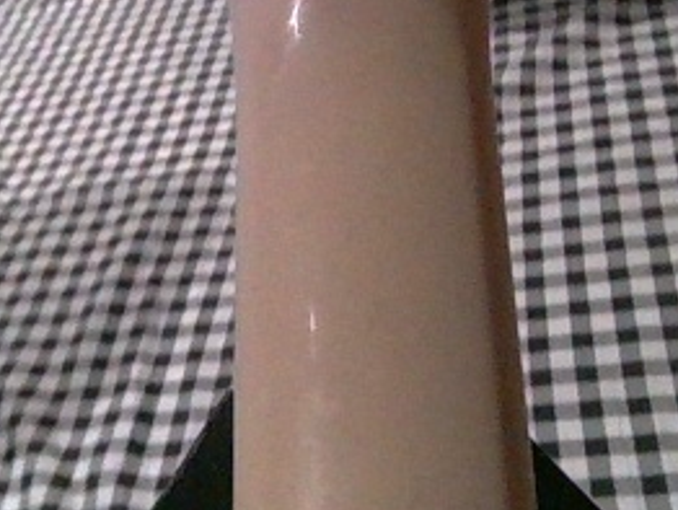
Checking: how far is the brush at (363, 86) from my camera right now? Measure in centimetres. Round it. Answer: The brush at (363, 86) sits about 9 cm away.
Guess how far the point at (210, 379) is from the lens. Measure in centimetres. Round it. Answer: Looks like 57 cm.
The point at (358, 425) is less than 4 cm from camera, true? Answer: no
How far back from the lens is the point at (342, 358)? Measure in centimetres. Round it. Answer: Roughly 8 cm.
is the camera less than 10 cm away from the point at (495, 348) Answer: yes
What depth does the camera see the point at (241, 260) at? Measure in centimetres. Round it. Answer: About 9 cm from the camera.
Guess how far the point at (469, 431) is from the lens. Measure in centimetres. Round it. Answer: Approximately 8 cm.
How far from the camera would you say the point at (417, 506) is? Measure in centimetres. Round it. Answer: I'd say 7 cm.
